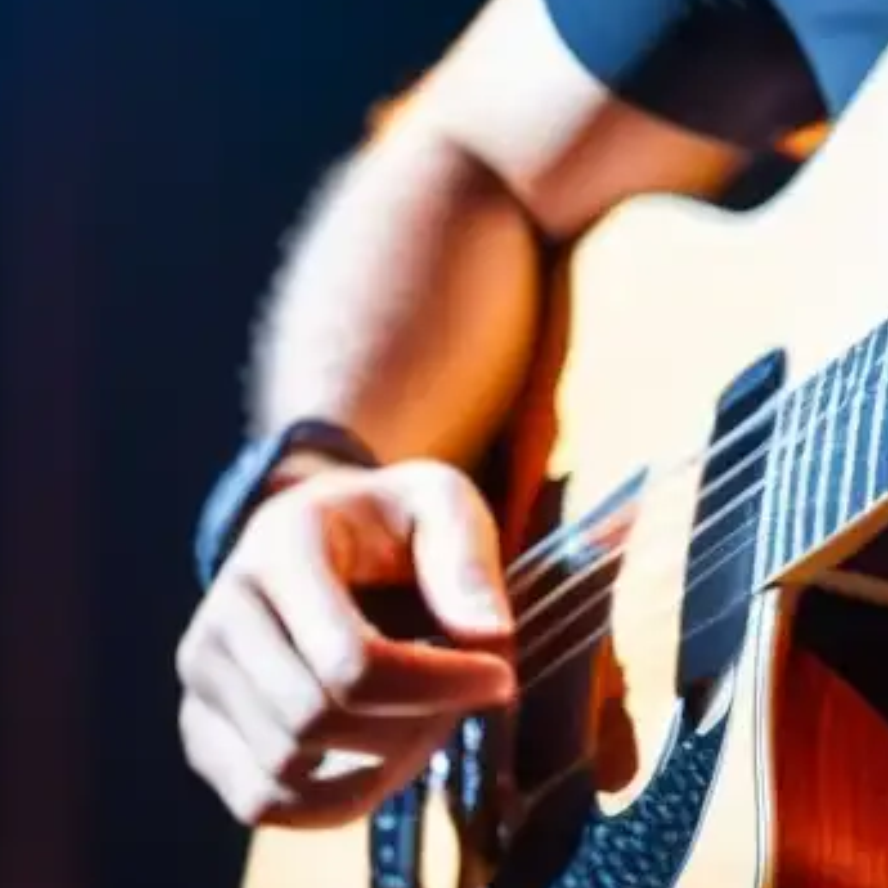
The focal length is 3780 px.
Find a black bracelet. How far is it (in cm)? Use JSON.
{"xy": [256, 482], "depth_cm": 151.0}
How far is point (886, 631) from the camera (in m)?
1.253
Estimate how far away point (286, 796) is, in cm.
141.1
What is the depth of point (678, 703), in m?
1.292
